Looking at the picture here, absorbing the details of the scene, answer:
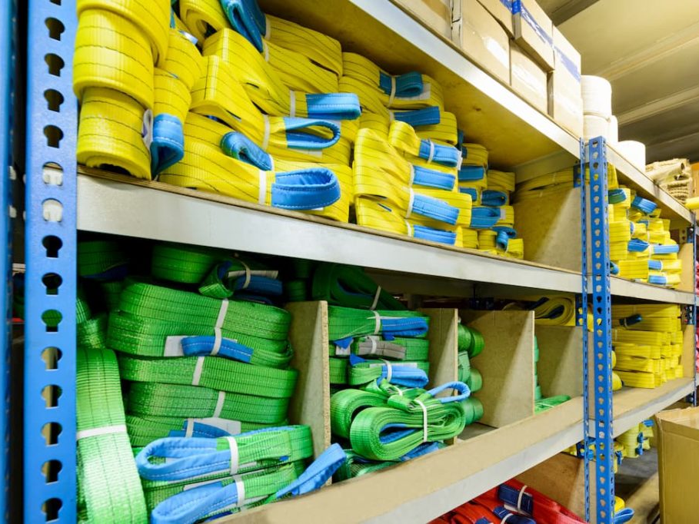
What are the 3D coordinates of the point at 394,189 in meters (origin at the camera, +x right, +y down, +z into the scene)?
(0.10, -0.16, 0.82)

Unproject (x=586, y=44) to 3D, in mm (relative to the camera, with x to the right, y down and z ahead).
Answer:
(1203, -1105, 1905)

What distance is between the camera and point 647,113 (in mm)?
2580

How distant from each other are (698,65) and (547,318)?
72.0 inches

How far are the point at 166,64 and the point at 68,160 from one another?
201 millimetres

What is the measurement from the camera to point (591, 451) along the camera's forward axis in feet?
4.01

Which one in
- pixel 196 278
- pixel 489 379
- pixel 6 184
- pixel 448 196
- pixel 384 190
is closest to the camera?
pixel 6 184

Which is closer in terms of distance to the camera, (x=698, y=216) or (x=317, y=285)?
(x=317, y=285)

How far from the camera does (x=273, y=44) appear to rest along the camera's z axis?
2.33 ft

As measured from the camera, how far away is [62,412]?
0.37 m

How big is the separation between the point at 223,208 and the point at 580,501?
148 centimetres

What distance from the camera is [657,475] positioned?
2244mm

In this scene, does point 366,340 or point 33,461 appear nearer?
point 33,461

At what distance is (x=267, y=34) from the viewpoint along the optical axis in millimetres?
721

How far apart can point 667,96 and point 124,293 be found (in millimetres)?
3200

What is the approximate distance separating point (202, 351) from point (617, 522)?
5.04 ft

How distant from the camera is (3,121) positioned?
344 millimetres

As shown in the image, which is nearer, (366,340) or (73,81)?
(73,81)

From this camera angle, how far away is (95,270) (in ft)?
1.89

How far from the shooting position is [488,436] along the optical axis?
2.94 feet

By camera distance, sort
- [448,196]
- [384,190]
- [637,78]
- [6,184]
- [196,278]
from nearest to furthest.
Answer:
1. [6,184]
2. [196,278]
3. [384,190]
4. [448,196]
5. [637,78]

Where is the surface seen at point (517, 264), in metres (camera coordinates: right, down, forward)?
(0.45, 0.01, 0.99)

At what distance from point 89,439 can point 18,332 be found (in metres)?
0.33
